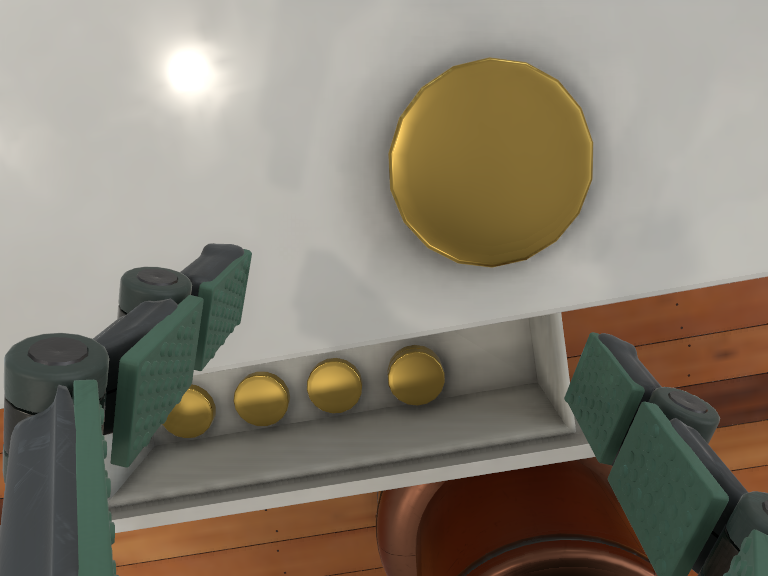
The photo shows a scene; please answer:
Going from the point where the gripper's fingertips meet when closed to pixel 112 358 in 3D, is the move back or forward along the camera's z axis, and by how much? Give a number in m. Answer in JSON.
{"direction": "back", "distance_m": 0.056}

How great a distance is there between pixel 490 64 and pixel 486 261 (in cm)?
6.9

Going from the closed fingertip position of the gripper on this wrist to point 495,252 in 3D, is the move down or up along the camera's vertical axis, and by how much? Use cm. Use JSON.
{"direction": "up", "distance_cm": 2.9}

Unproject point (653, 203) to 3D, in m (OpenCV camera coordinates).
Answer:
(0.103, -0.032, 0.225)

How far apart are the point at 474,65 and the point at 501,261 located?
2.73 inches

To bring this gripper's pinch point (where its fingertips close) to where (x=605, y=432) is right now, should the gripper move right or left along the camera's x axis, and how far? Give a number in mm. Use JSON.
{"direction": "right", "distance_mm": 50}

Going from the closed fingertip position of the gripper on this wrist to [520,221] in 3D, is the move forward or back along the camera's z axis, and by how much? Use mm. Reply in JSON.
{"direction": "forward", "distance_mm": 44}

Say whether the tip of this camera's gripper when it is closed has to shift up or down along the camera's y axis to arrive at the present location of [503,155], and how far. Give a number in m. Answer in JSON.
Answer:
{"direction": "up", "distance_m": 0.063}

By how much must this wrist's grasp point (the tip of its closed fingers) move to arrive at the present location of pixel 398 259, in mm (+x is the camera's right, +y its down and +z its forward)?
(-3, -28, 62)

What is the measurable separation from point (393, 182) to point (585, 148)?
0.069 metres

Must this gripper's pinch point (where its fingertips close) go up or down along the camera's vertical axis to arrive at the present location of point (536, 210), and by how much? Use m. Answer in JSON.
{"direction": "up", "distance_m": 0.044}

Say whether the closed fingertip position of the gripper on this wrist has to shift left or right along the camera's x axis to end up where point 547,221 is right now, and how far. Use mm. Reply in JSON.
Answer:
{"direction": "right", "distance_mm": 51}

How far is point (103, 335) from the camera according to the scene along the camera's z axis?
4.51 inches

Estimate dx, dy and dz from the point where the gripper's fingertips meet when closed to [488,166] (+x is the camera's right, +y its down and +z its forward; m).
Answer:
(0.029, -0.060, 0.040)

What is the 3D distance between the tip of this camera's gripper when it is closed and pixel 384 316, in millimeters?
68

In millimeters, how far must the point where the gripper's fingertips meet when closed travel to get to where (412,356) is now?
586

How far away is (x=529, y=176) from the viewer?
8.26 inches

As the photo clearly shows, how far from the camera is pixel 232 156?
224mm

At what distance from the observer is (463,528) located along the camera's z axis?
2.856 ft

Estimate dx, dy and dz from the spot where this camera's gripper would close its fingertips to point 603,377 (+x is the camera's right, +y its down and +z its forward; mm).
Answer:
(53, 8, -6)
